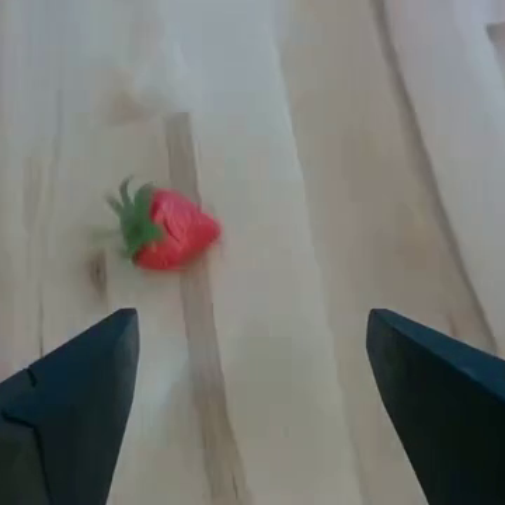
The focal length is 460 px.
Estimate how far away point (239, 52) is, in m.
0.209
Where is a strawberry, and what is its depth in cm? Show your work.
Pixel: (170, 230)
Opposite edges: (130, 257), (181, 195)
Apparent size = √((181 − 130)² + (257 − 195)²) = 80 px
Actual size ≈ 3.1 cm
Distance = focal length × actual size ÷ apparent size = 460 × 3.1 ÷ 80 = 17.8 cm
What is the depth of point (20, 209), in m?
0.208
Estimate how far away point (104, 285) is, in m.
0.194
